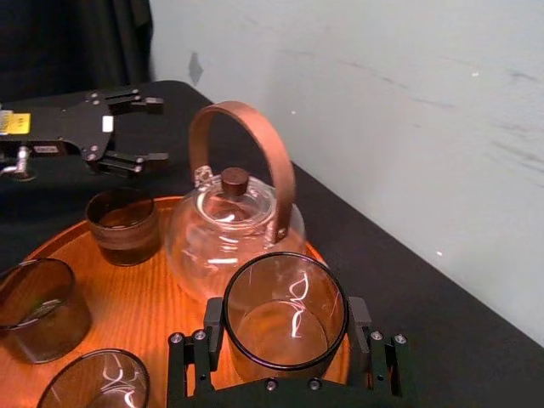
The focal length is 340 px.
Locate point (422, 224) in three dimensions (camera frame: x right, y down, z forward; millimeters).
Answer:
(179, 19, 403)

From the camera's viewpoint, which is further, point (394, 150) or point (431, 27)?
point (394, 150)

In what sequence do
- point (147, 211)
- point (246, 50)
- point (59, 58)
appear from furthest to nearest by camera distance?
point (59, 58) → point (246, 50) → point (147, 211)

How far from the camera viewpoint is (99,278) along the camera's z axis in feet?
1.151

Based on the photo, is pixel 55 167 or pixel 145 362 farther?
pixel 55 167

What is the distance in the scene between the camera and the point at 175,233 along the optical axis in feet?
1.054

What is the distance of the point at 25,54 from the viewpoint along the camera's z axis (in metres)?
0.803

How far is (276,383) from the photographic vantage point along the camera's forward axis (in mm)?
124

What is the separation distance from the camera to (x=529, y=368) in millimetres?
310

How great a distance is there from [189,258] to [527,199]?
0.315 metres

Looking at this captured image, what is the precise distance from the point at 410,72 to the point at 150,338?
1.217 feet

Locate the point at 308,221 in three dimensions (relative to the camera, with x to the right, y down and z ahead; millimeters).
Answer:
(47, 16, 449)

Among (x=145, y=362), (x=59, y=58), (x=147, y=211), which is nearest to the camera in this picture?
(x=145, y=362)

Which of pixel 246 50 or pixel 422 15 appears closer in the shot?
pixel 422 15

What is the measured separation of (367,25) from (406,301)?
30.9cm

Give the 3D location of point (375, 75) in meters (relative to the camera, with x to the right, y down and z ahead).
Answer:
(0.118, -0.156, 0.387)

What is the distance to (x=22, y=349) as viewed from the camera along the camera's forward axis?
0.840ft

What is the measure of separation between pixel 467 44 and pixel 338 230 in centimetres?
24.3

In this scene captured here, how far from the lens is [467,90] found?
1.029ft

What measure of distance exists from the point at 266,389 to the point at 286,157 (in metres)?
0.167

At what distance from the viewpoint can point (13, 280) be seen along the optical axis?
28.2 cm

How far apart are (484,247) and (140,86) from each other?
0.761 metres

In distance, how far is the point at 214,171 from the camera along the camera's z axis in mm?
527
